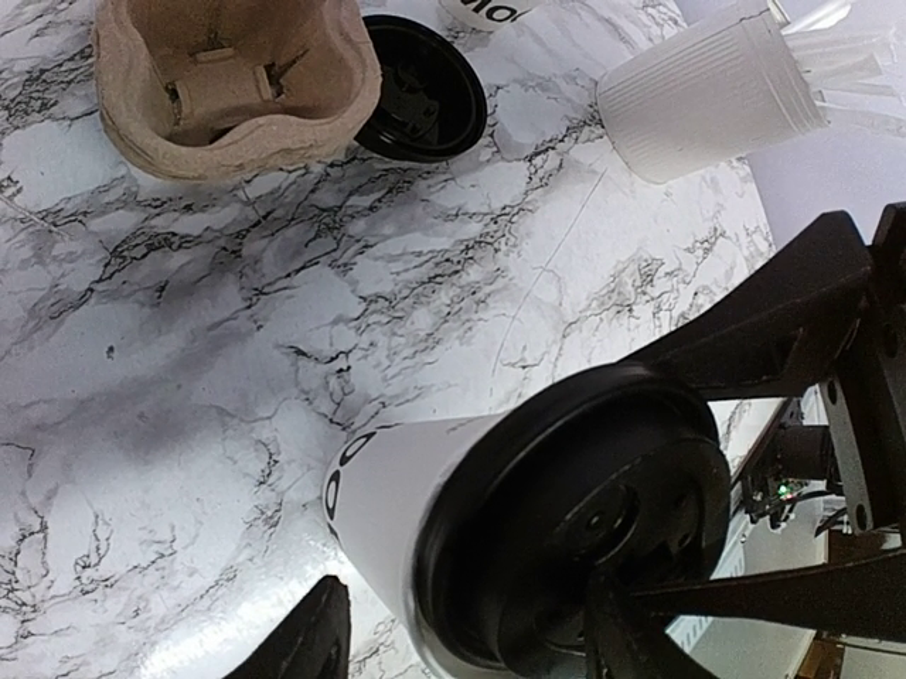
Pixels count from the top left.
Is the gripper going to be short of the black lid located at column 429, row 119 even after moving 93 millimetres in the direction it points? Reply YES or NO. YES.
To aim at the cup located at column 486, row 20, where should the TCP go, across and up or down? 14 millimetres right / 171 millimetres up.
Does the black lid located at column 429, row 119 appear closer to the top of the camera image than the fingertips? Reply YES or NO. YES.
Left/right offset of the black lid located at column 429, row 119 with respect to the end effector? 18 millimetres left.
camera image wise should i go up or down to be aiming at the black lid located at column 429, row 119 Up.
